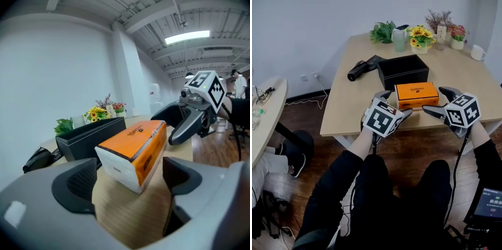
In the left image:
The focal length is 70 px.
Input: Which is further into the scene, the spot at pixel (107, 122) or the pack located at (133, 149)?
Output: The spot at pixel (107, 122) sits farther back.
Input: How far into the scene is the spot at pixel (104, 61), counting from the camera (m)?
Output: The depth is 1.060m.
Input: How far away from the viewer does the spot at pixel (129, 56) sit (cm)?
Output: Around 112.3cm.
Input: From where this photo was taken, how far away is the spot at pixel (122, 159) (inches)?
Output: It's roughly 3.6in from the lens.
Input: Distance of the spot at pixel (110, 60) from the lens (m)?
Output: Roughly 1.150m from the viewpoint.
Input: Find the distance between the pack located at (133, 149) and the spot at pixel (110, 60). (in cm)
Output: About 170.1cm.
